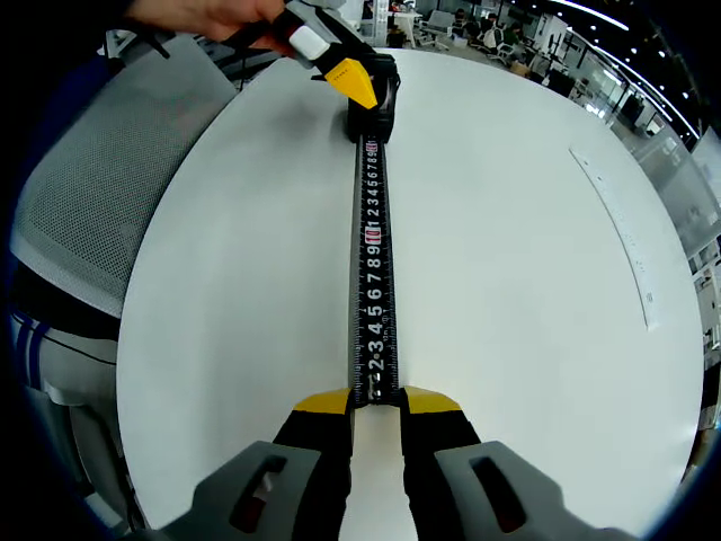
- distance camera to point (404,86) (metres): 0.282
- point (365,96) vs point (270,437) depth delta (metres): 0.039
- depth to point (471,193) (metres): 0.189
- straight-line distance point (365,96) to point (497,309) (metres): 0.191
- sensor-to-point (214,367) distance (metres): 0.130
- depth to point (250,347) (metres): 0.137
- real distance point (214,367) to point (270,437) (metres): 0.060
